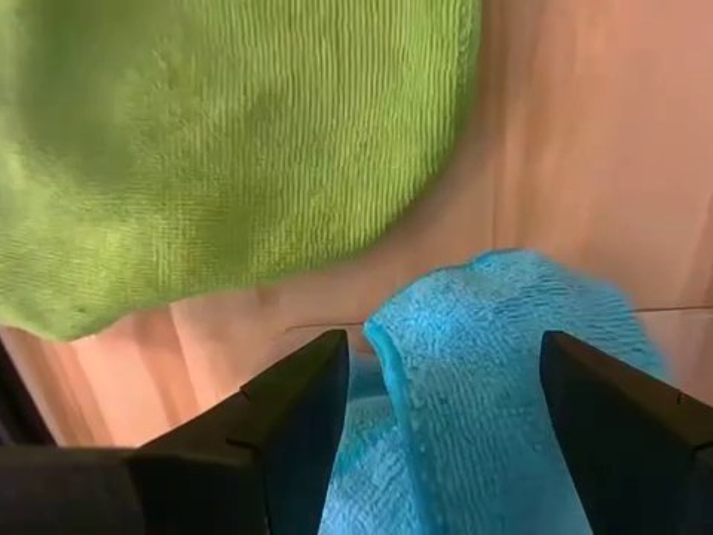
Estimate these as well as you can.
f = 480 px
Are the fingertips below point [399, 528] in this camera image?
no
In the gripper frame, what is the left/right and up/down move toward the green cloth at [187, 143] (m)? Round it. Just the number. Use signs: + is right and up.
(-0.08, 0.04)
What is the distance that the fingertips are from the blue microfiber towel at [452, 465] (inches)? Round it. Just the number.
1
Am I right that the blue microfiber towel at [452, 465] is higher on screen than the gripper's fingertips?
no
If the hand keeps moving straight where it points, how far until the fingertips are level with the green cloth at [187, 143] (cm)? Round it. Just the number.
6
